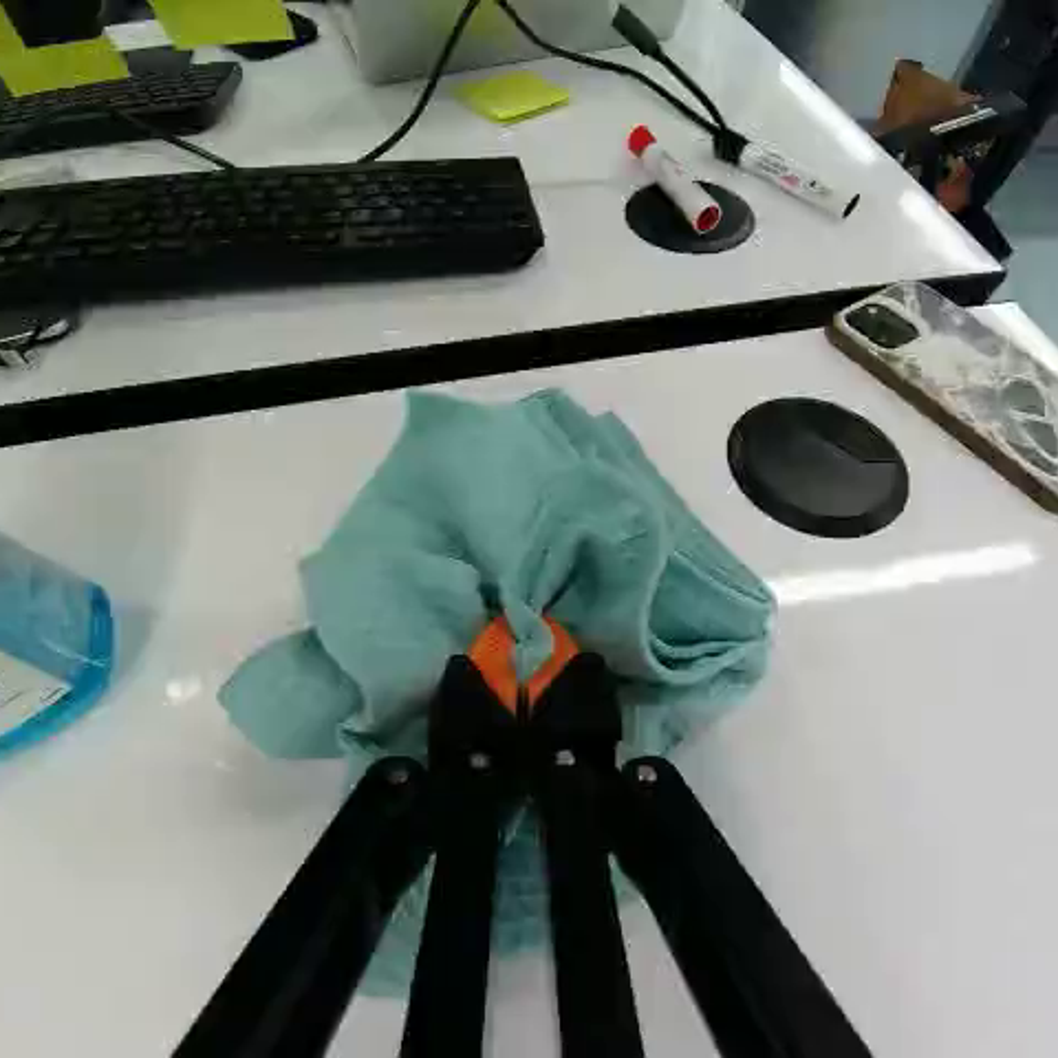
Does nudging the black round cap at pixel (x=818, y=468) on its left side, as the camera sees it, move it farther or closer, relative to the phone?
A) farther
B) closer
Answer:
B
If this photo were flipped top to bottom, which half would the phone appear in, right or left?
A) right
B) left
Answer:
A
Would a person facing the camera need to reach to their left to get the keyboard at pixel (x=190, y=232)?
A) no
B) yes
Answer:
A
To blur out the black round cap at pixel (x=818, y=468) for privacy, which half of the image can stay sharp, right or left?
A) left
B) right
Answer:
A
